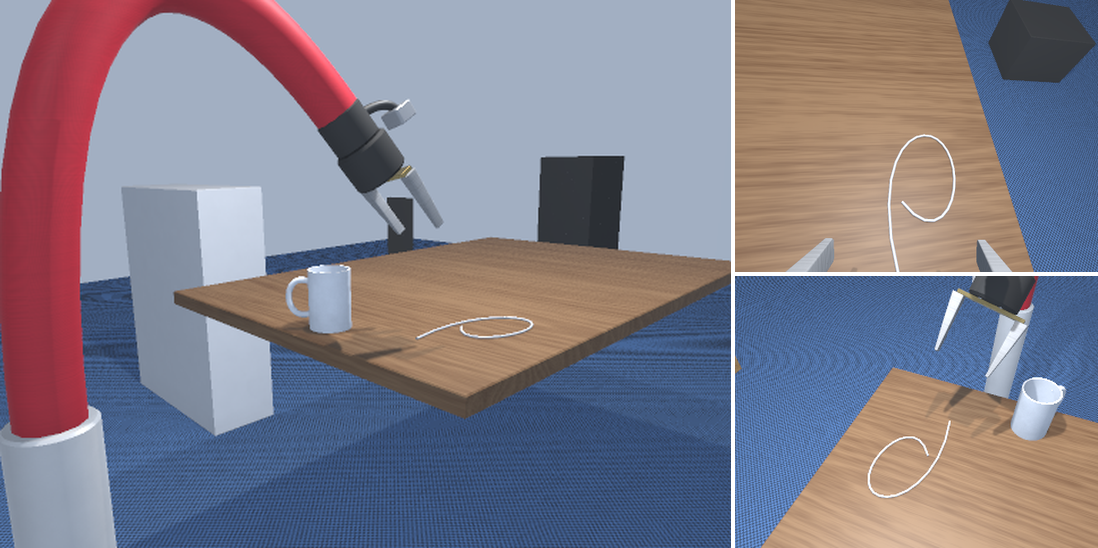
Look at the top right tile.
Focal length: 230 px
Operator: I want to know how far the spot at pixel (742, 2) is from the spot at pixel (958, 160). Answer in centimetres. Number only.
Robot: 52.8
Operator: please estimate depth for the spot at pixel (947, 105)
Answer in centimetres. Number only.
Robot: 43.0
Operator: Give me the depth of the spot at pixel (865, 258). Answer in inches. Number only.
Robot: 11.0
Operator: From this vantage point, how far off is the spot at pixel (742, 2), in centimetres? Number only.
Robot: 48.0
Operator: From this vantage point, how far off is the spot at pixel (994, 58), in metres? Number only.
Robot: 1.641
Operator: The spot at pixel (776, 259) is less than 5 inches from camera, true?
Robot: No.
